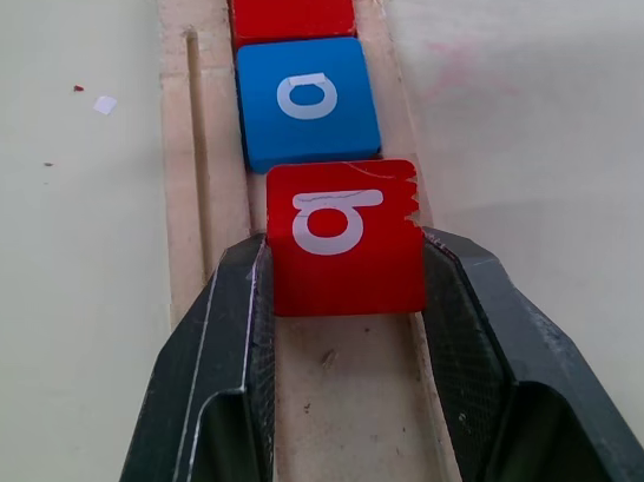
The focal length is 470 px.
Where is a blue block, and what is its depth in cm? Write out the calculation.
Pixel: (308, 110)
Endpoints: (242, 111), (371, 93)
Size in pixels = √((371 − 242)² + (111 − 93)²) = 130 px
True size ≈ 3.1 cm
Distance = focal length × true size ÷ size in pixels = 470 × 3.1 ÷ 130 = 11.2 cm
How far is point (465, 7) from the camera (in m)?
0.131
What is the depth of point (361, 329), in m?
0.102
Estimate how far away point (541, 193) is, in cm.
11.3
